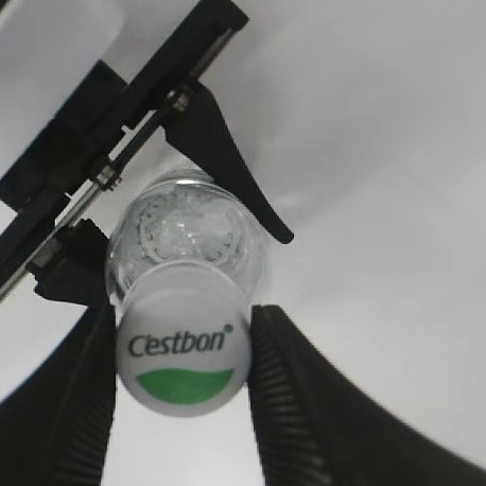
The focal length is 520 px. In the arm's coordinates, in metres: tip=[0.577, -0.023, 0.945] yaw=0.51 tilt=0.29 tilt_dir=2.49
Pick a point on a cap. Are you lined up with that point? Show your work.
Cap: at (183, 353)
Where the gripper would land: (185, 344)
Gap right in the picture ≈ 0.000 m
Gap up in the picture ≈ 0.001 m
Picture right, in the arm's axes = (cos(yaw), sin(yaw)) = (cos(0.51), sin(0.51)) = (0.873, 0.488)
Picture up, in the arm's axes = (-sin(yaw), cos(yaw)) = (-0.488, 0.873)
Move = gap right * picture right + gap up * picture up = 0.000 * (0.873, 0.488) + 0.001 * (-0.488, 0.873) = (0.000, 0.001) m
Goal = tip + move = (0.577, -0.023) + (0.000, 0.001) = (0.577, -0.022) m
Distance to move = sqrt(0.000^2 + 0.001^2) = 0.001 m
Lined up (within 0.02 m)? 0.001 < 0.02, so yes
